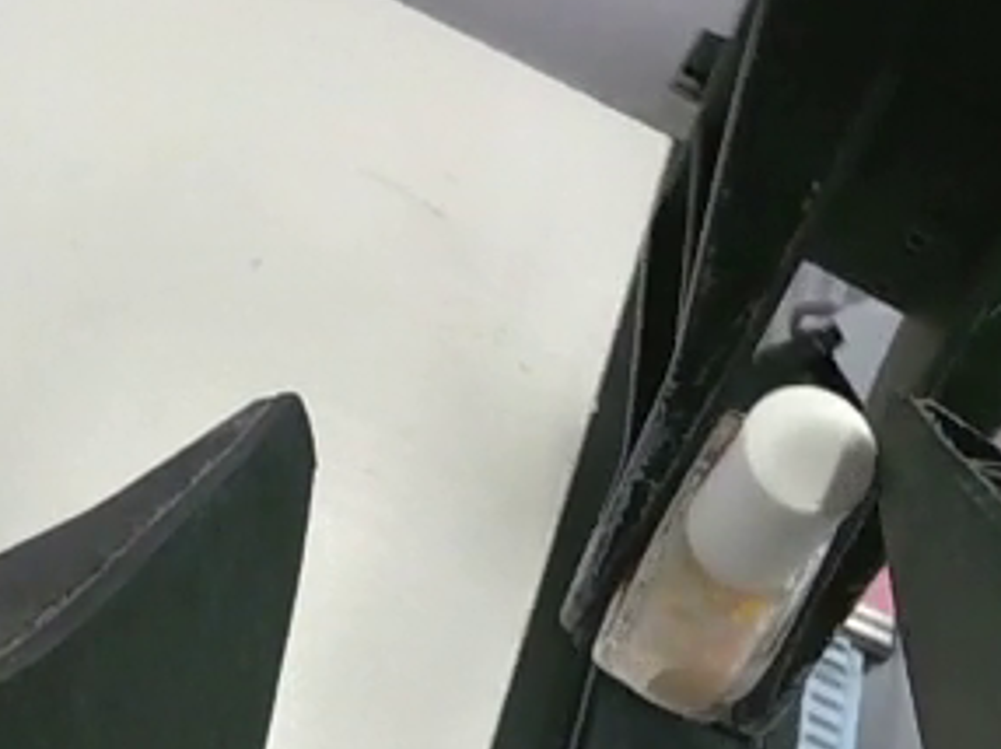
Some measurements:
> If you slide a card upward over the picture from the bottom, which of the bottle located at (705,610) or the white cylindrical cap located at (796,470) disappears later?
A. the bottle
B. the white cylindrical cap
B.
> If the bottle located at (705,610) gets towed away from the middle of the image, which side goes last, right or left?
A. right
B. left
B.
